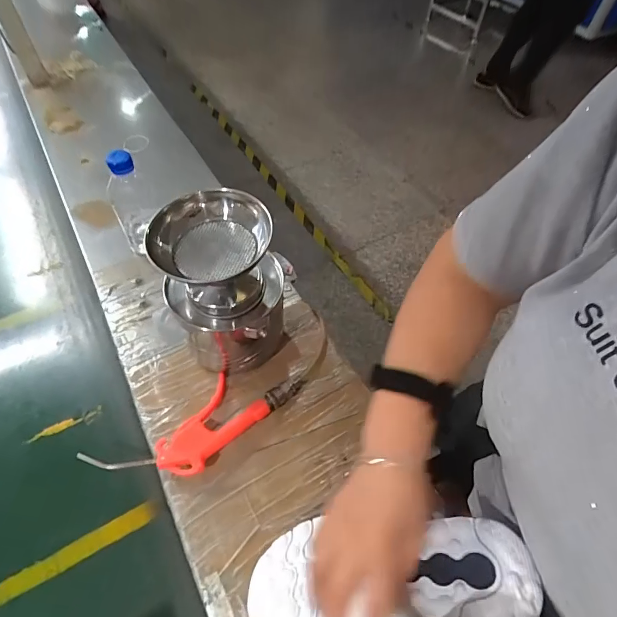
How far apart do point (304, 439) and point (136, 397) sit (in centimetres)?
22.1

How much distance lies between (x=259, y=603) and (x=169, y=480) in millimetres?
160

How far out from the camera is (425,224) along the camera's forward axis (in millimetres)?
1875

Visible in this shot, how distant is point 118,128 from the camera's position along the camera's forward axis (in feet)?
3.94

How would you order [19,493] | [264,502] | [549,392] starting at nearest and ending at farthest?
[549,392], [264,502], [19,493]

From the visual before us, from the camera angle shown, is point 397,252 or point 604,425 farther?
point 397,252

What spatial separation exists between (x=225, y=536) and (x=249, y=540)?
25 millimetres

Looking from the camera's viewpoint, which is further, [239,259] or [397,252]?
[397,252]

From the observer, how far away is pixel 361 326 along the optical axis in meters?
1.46

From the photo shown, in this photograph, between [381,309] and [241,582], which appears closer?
[241,582]

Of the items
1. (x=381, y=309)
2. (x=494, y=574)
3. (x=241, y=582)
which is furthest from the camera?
(x=381, y=309)

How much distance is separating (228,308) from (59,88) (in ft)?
3.18

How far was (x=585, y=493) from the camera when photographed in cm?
20.1

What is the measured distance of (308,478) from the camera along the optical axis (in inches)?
17.72

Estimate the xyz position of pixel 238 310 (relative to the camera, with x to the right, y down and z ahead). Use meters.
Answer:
(-0.082, 0.003, 0.457)

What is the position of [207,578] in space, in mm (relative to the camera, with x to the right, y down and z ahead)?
(-100, 269, 390)

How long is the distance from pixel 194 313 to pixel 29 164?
625 millimetres

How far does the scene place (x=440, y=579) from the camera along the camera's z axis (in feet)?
1.04

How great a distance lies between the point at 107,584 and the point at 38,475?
7.61 inches

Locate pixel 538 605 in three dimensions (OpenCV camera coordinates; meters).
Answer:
(0.168, 0.218, 0.287)

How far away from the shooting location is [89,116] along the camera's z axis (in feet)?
3.86

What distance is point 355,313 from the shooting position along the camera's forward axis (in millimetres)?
1498

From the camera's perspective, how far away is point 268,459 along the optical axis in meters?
0.46
